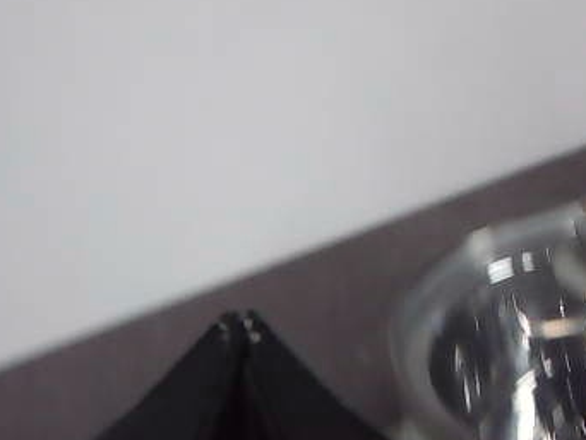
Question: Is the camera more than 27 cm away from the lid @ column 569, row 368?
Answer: yep

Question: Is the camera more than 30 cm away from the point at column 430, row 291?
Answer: yep

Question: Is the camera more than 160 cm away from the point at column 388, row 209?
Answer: nope

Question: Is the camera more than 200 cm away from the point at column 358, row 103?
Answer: nope

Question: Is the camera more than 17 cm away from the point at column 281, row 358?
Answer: nope

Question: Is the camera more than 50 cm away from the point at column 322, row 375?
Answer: yep

